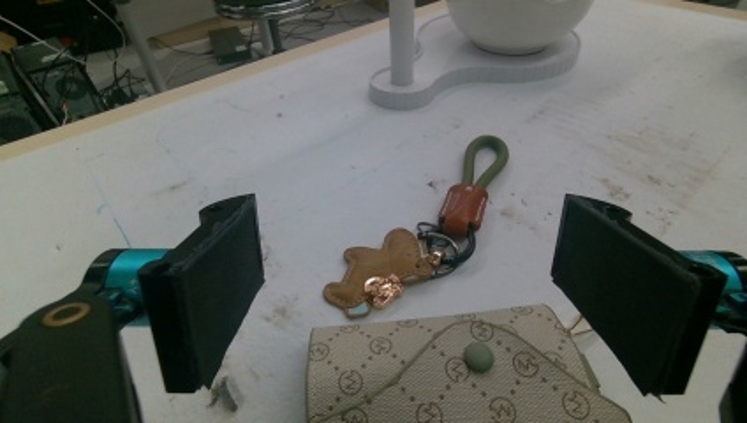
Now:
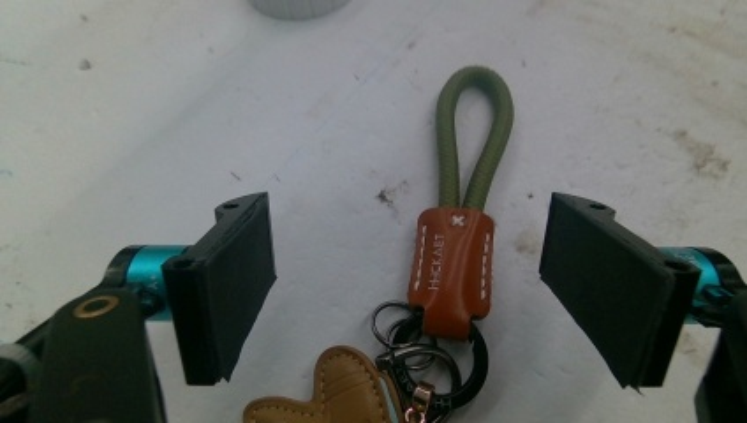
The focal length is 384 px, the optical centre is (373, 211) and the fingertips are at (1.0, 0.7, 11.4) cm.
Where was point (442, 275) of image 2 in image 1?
[457, 206]
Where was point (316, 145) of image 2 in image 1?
[398, 160]
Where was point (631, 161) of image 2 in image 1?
[573, 187]
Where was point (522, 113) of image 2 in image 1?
[514, 161]
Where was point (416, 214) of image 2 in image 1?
[447, 189]
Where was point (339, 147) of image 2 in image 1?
[410, 162]
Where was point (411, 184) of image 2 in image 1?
[447, 181]
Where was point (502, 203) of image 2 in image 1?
[496, 195]
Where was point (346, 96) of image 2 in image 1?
[417, 142]
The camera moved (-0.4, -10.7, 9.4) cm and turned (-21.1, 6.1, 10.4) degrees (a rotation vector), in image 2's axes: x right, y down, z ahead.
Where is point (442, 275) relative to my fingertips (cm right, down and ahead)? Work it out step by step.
Match in image 1: (457, 206)
Lens distortion: small
With the camera's turn undone = (457, 206) rotated by (21.1, -6.1, -10.4) degrees = (404, 46)
Shift in y = 46 - 275 = -229 px
Pixels from centre = 46 - 211 = -165 px
Depth = (focal length * move down - pixels from centre * move ahead) / shift = (384 * (-10.7) - (-165) * 9.4) / (-229) = (-4108.8 - (-1551)) / (-229) = -2557.8 / (-229) = 11.2 cm
Right of the camera = (x - centre x) * depth / focal length = (442 - 373) * 11.2 / 384 = 2.0 cm
Down from the camera = (y - centre y) * depth / focal length = (275 - 211) * 11.2 / 384 = 1.9 cm
From the fingertips = (right, down, depth) - fingertips = (2.0, 1.9, 11.2) - (1.0, 0.7, 11.4) = (1.0, 1.2, -0.2) cm
Would closing now pinch that exact spot? maybe
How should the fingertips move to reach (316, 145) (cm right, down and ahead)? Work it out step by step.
Match in image 1: (398, 160)
Lens distortion: small
With the camera's turn undone = (398, 160) rotated by (21.1, -6.1, -10.4) degrees = (332, 1)
Shift in y = 1 - 145 = -144 px
Pixels from centre = 1 - 211 = -210 px
Depth = (focal length * move down - pixels from centre * move ahead) / shift = (384 * (-10.7) - (-210) * 9.4) / (-144) = (-4108.8 - (-1974)) / (-144) = -2134.8 / (-144) = 14.8 cm
Right of the camera = (x - centre x) * depth / focal length = (316 - 373) * 14.8 / 384 = -2.2 cm
Down from the camera = (y - centre y) * depth / focal length = (145 - 211) * 14.8 / 384 = -2.5 cm
From the fingertips = (right, down, depth) - fingertips = (-2.2, -2.5, 14.8) - (1.0, 0.7, 11.4) = (-3.2, -3.2, 3.4) cm
Would closing now pinch that exact spot? no
